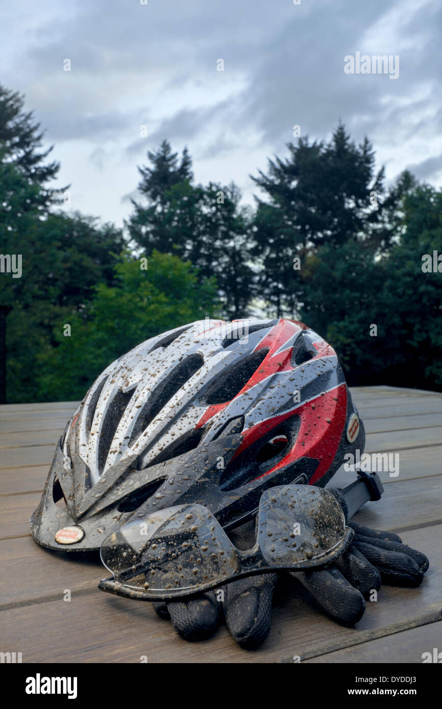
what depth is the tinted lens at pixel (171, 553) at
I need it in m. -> 0.484 m
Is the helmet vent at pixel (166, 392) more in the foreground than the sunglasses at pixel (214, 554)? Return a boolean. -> false
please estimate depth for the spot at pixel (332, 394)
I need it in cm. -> 64.8 cm
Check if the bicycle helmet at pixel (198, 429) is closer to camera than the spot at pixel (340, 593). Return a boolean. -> false
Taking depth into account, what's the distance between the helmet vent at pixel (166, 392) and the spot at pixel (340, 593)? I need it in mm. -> 224 mm
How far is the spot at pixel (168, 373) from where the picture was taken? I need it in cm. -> 65.2 cm
